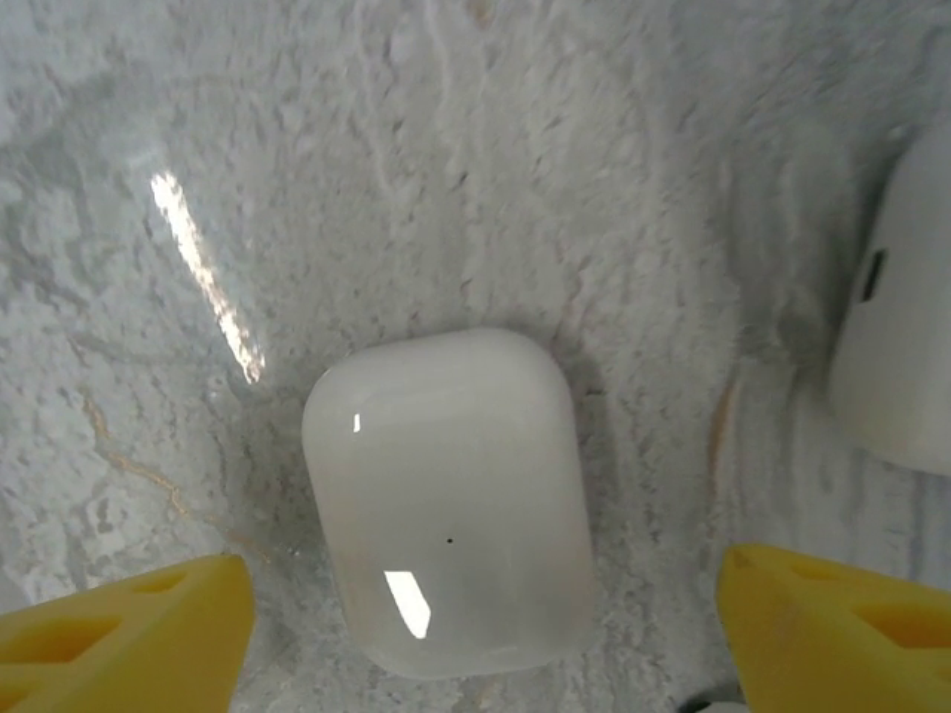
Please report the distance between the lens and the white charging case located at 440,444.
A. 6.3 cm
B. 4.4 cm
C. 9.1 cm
C.

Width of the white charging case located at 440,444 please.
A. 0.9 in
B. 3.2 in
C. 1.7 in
C.

